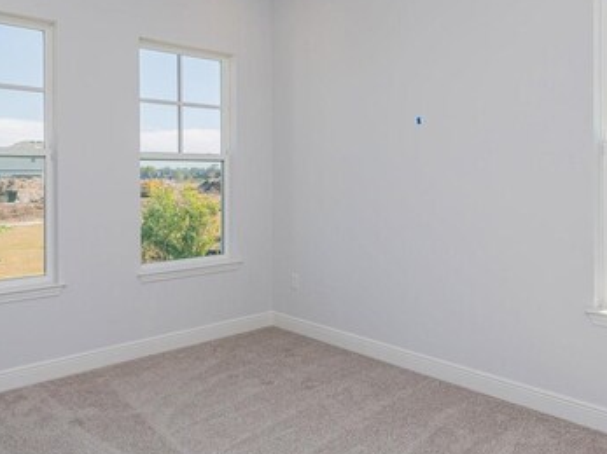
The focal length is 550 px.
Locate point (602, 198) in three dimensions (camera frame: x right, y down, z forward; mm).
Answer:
(1485, -153, 2818)

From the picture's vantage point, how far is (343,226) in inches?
162

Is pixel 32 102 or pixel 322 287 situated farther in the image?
pixel 322 287

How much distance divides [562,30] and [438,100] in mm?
800

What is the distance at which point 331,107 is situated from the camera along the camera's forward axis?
410 cm

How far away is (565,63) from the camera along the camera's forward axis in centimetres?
285

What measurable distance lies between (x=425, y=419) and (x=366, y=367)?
794mm

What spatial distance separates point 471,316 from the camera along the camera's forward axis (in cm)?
338

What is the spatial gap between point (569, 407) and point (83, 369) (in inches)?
112

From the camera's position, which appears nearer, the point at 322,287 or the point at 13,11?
the point at 13,11

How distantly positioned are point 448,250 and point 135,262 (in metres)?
2.10

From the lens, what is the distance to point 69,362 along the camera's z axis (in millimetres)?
3509

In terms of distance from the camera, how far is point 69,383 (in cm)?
338

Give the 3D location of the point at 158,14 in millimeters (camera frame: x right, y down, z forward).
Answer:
(-1045, -1527, 3773)

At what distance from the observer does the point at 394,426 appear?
114 inches

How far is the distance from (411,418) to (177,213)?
2.20 meters

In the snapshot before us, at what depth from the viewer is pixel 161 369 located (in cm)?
364

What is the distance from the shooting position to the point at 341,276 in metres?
4.15

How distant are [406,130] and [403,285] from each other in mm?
1035

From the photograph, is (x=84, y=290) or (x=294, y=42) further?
(x=294, y=42)

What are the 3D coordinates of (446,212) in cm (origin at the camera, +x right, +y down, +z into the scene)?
(88, -10, 345)
